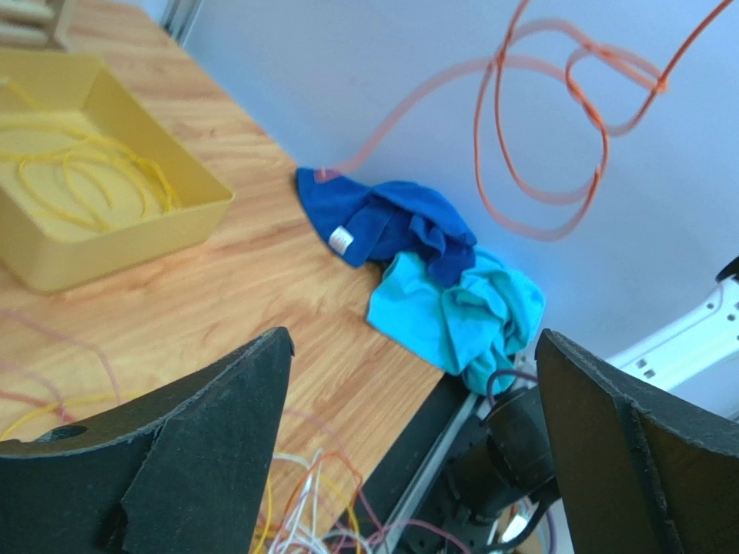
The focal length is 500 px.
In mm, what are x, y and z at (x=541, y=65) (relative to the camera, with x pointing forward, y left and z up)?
(615, -218, 268)

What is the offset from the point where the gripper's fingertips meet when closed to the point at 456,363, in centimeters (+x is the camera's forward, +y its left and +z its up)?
(44.8, -9.2, -8.4)

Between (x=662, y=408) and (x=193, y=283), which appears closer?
(x=662, y=408)

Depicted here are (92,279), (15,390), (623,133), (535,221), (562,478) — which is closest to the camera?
(562,478)

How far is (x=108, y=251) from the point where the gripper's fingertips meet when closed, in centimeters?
32.4

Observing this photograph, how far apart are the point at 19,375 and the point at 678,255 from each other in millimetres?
670

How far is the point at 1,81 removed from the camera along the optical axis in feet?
1.494

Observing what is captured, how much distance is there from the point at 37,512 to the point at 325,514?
0.363 metres

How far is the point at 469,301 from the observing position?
602 mm

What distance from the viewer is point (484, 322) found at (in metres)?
0.603

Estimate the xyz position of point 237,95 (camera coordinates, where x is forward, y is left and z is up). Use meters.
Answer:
(0.840, 0.214, 0.296)

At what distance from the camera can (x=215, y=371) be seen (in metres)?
0.111

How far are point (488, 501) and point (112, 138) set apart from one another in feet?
1.673

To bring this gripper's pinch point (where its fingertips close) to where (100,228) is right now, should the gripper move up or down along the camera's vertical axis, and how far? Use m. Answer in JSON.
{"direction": "up", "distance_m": 0.062}

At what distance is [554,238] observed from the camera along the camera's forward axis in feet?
2.175

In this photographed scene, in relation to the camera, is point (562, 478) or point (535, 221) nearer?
point (562, 478)

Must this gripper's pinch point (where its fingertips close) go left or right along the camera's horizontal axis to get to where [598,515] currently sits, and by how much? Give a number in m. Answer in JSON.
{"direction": "right", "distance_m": 0.033}

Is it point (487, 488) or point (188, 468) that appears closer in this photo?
point (188, 468)

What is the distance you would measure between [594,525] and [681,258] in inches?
24.10

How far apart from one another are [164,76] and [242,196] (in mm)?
231

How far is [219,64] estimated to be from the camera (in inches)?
33.09

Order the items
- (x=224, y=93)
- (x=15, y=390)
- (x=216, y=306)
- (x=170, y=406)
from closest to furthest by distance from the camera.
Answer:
(x=170, y=406), (x=15, y=390), (x=216, y=306), (x=224, y=93)

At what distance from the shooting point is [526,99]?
634 millimetres

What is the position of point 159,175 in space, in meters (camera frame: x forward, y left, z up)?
(0.514, 0.206, 0.100)

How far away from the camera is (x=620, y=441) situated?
85 mm

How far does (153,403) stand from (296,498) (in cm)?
32.1

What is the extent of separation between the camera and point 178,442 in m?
0.082
